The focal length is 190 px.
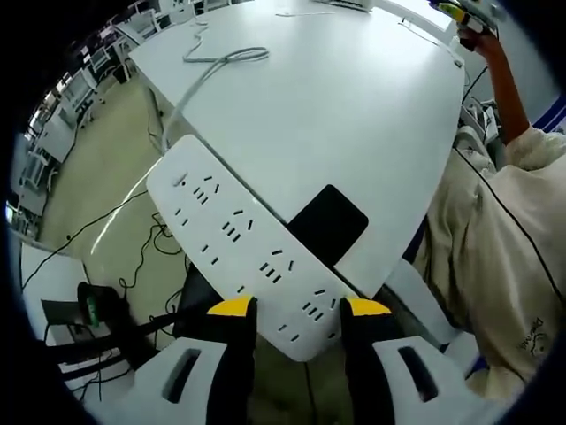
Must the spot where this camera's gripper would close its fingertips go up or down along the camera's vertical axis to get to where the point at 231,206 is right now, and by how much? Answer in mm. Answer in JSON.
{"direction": "up", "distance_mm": 55}

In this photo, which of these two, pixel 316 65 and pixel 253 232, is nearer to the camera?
pixel 253 232

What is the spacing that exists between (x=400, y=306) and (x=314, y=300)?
8.16 inches

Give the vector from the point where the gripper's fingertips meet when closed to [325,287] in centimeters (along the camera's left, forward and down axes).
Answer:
(-2.5, 0.2, 0.3)

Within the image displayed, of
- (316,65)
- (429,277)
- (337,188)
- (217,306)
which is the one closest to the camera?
(217,306)

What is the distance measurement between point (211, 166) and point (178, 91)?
0.605ft

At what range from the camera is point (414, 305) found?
0.230 metres

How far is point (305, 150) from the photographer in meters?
0.172

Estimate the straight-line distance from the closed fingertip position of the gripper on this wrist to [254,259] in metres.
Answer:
0.032

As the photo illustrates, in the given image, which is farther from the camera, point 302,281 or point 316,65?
point 316,65

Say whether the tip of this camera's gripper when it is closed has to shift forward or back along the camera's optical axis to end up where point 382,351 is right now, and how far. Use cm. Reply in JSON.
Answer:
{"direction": "back", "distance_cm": 7.4}

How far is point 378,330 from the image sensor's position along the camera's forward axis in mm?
65

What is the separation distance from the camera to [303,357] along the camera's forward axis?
113 mm

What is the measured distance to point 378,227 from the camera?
0.156 meters

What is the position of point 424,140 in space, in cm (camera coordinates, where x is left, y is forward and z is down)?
(-17.9, 19.6, -10.0)

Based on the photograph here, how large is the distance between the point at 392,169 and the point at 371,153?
0.028m

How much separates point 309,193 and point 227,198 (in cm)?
6.9

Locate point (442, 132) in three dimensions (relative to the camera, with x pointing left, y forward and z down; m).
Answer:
(-0.240, 0.209, -0.131)

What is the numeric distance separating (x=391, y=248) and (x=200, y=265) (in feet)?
0.540

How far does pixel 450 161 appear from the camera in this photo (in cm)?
30.9

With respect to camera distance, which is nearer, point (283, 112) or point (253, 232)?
point (253, 232)

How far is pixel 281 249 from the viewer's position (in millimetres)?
133

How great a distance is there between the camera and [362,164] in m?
0.173

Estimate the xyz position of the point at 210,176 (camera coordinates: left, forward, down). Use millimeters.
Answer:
(72, 145, -31)

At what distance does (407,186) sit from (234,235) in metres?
0.175

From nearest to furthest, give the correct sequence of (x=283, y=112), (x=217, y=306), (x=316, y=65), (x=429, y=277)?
(x=217, y=306), (x=283, y=112), (x=316, y=65), (x=429, y=277)

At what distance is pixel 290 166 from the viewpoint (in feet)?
0.546
